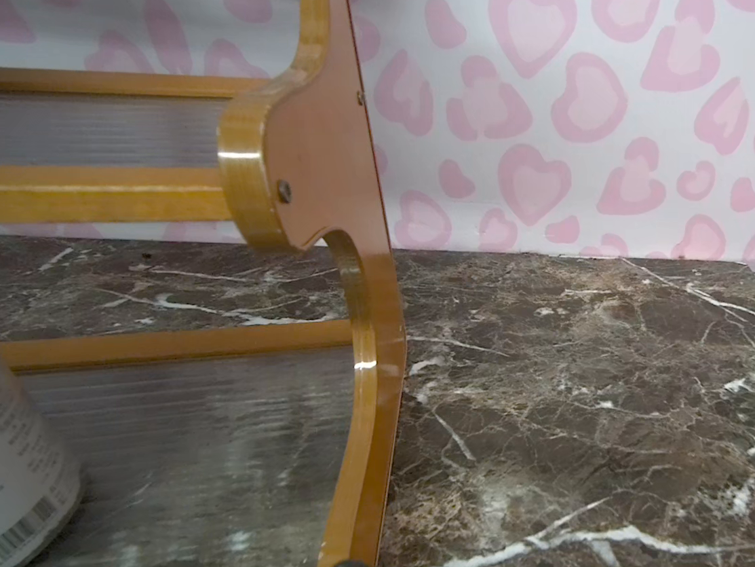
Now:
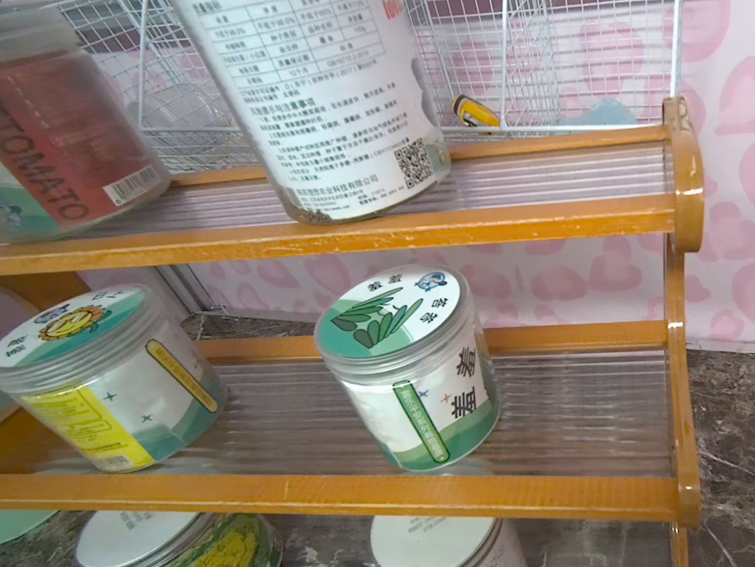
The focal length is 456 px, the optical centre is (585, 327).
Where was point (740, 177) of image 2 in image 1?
[491, 22]
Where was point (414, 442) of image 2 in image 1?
out of view
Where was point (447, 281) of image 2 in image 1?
out of view
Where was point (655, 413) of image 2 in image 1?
hidden
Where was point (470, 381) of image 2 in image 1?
out of view
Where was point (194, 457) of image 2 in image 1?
out of view
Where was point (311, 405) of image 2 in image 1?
out of view
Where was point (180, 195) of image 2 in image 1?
out of view
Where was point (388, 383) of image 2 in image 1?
out of view
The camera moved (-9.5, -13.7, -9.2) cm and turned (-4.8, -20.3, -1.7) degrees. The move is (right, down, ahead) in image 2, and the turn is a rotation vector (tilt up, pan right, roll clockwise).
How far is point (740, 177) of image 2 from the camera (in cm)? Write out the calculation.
Same point in image 1: (491, 22)
Lens distortion: small, but non-square pixels can throw off triangulation
Estimated depth ~ 47.0 cm
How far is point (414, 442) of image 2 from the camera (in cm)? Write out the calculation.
Same point in image 1: out of view, so can't triangulate
Estimated depth ~ 26.1 cm
